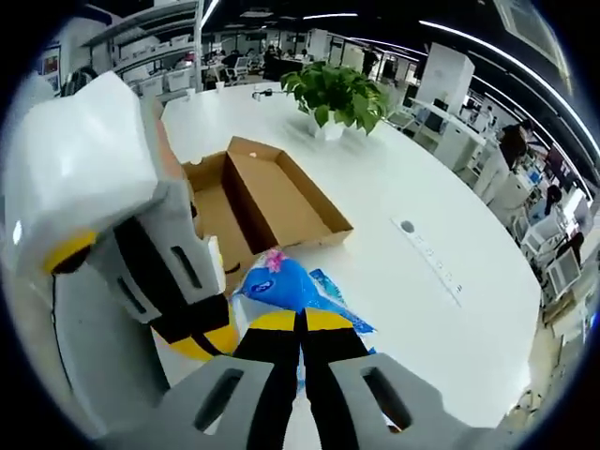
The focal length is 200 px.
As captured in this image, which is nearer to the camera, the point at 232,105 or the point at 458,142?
the point at 232,105

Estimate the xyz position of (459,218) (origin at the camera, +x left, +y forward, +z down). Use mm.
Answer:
(-530, 504, -9)

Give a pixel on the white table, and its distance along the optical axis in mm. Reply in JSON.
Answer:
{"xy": [412, 216], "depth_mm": 478}

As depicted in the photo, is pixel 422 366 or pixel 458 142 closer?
pixel 422 366

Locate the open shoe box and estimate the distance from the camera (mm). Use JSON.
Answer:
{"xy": [273, 197], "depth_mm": 371}

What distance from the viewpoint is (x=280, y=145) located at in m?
0.63

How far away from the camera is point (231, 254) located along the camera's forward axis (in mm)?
348

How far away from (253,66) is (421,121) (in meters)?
4.48

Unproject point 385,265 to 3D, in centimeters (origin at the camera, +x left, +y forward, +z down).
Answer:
(-17.2, 37.0, 9.0)

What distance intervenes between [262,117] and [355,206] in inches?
24.85

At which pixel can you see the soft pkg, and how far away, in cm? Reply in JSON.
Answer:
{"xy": [293, 286], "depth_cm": 14.3}

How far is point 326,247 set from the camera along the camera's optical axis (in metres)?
0.39

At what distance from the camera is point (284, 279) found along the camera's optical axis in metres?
0.15

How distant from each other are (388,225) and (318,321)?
0.41 metres

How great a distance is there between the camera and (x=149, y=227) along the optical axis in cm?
7.6

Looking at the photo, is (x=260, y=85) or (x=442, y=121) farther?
(x=442, y=121)

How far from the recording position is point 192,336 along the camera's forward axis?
3.86 inches

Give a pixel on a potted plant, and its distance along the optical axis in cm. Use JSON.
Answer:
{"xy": [339, 94], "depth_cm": 51.1}

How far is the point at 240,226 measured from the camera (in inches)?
15.41

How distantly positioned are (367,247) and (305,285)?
28.6 centimetres

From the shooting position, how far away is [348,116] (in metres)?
0.56
